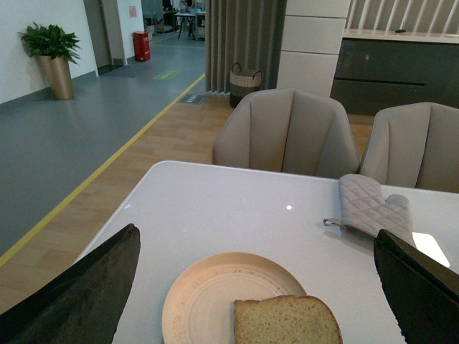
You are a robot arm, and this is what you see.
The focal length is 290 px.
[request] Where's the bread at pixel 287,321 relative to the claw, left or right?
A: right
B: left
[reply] A: right
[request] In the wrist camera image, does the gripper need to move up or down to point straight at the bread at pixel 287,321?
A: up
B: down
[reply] B: down
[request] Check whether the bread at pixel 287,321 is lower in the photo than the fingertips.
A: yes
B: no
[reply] A: yes
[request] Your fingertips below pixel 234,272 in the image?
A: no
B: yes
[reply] A: no
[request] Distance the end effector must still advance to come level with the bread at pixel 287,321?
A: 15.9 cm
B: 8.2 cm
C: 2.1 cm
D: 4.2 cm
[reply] A: 15.9 cm
